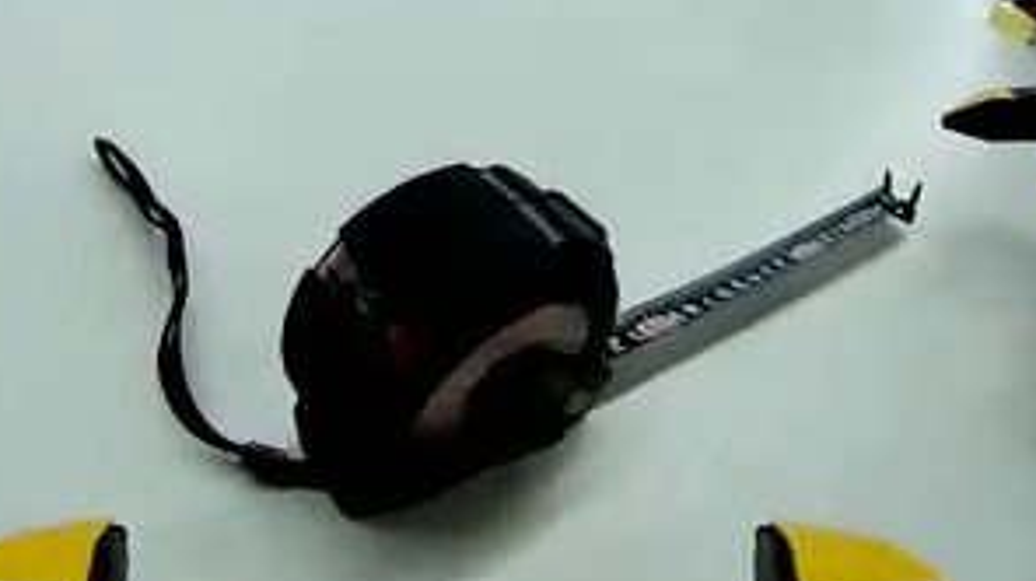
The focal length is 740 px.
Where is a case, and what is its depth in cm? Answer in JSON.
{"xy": [449, 327], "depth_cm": 15.2}
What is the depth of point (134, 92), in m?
0.33
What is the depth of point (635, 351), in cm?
24.7
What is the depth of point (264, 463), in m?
0.18
